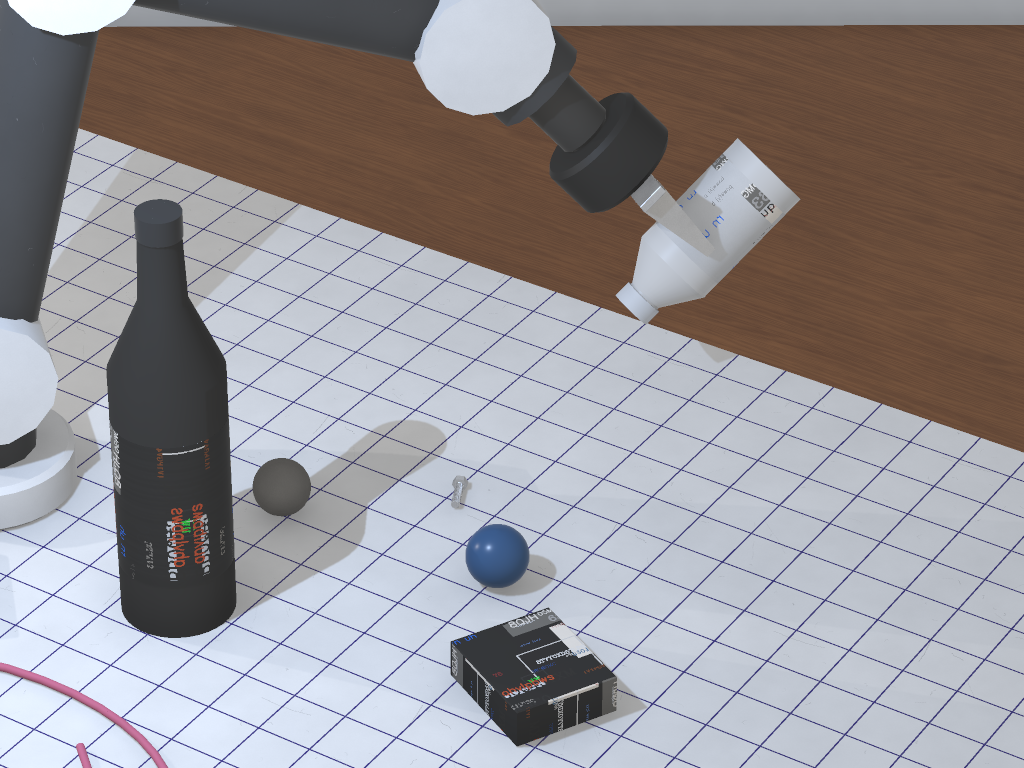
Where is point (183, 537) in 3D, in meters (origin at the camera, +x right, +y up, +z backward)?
(-0.210, -0.098, -2.406)

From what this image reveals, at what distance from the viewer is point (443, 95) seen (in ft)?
8.306

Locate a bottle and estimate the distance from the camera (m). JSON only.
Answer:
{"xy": [725, 221], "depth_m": 2.613}

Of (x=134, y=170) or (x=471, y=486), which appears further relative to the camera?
(x=134, y=170)

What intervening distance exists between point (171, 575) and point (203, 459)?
89 millimetres

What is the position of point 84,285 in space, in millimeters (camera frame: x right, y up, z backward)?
(-320, 74, -2811)

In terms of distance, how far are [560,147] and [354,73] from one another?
2.036 meters

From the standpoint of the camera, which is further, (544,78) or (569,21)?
(569,21)

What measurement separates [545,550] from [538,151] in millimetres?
1986

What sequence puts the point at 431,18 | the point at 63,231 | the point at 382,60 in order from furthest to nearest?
the point at 382,60 → the point at 63,231 → the point at 431,18

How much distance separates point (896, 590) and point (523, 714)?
300 millimetres

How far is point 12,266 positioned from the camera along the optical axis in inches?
97.07

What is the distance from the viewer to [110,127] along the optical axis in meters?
4.522

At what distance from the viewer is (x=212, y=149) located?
14.696ft

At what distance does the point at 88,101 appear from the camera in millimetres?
4575

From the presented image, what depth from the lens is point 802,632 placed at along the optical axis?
245.9cm

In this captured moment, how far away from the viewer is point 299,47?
469.3cm

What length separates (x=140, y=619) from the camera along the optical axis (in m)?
2.450
